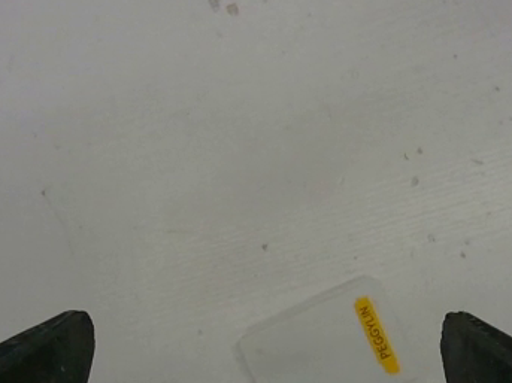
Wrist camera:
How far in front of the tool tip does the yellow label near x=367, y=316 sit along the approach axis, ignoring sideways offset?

It's 7.8 cm.

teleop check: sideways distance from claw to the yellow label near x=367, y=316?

Maybe 4.5 cm right.

